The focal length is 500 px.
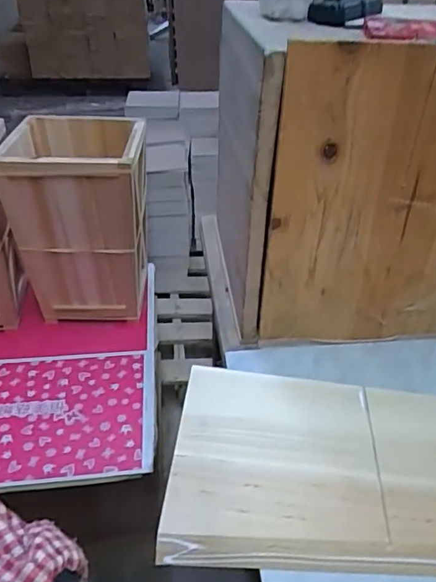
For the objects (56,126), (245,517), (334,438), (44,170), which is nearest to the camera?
(245,517)

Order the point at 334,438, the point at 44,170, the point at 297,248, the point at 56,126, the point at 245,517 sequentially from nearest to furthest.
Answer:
the point at 245,517 < the point at 334,438 < the point at 297,248 < the point at 44,170 < the point at 56,126

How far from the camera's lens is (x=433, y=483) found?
47.8 cm

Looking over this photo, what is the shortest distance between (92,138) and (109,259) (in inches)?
11.24

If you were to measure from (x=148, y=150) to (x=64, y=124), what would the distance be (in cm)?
60.4

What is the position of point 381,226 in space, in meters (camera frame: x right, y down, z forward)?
(0.189, -0.074, 0.568)

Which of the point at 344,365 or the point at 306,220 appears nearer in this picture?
the point at 306,220

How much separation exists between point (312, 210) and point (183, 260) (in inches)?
48.49

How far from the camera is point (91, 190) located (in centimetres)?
90.6

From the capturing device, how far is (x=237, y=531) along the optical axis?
0.436m

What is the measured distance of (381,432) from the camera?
20.59 inches

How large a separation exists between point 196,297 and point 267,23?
3.964ft

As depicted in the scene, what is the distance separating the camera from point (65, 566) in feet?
0.959

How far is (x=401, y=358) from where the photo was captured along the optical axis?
0.638 m

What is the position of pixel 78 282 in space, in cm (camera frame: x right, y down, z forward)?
(-28.6, -1.8, 103.9)

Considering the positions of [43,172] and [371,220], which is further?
[43,172]

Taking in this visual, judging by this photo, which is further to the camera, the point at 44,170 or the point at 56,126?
the point at 56,126

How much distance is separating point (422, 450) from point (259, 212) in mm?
305

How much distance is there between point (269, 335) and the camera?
0.656 meters

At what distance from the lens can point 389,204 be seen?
1.809ft

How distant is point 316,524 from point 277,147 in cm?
36.0

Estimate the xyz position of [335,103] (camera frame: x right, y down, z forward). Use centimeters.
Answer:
(11.4, -18.0, 47.5)

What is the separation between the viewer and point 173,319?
1.645 m
